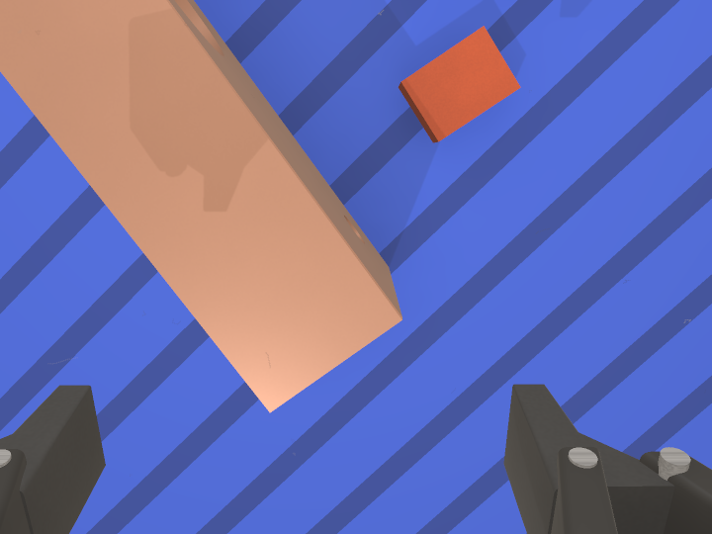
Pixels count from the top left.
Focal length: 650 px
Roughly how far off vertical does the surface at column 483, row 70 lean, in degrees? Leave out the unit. 90
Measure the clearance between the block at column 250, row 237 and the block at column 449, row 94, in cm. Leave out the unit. 5
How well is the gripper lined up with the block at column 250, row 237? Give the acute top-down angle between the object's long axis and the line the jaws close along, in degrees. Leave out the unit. 54
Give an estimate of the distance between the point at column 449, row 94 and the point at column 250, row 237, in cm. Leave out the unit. 11
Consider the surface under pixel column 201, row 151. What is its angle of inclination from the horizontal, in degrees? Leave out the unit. 0
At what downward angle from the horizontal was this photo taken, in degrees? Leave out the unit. 80
